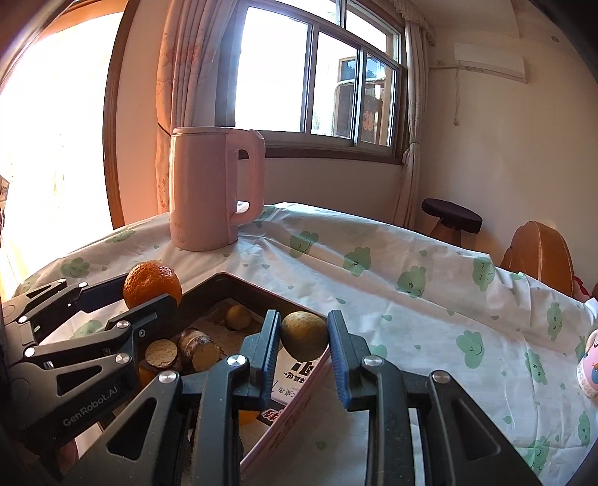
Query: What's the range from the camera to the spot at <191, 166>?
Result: 323 mm
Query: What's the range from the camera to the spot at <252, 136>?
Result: 318 mm
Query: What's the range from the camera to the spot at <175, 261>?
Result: 343 mm
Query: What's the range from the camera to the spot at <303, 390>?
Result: 137 mm
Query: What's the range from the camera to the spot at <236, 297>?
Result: 258 mm
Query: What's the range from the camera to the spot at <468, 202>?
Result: 1808 mm
